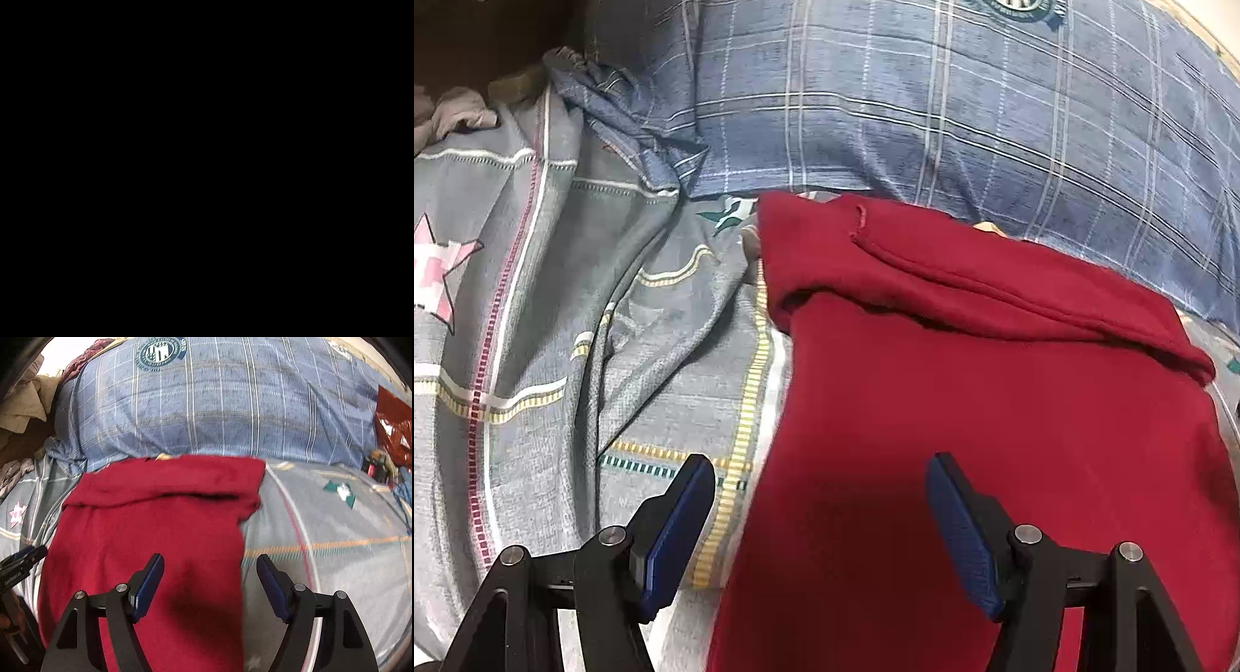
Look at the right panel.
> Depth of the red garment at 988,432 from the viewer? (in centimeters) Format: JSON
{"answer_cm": 17.1}
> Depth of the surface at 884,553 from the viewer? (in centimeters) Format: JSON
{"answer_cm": 12.8}
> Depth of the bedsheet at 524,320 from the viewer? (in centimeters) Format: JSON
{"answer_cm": 18.8}
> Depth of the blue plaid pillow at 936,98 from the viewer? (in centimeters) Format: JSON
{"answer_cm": 33.2}
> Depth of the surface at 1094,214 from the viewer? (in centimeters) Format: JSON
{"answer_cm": 36.3}
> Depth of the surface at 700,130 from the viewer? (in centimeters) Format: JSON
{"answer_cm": 36.4}
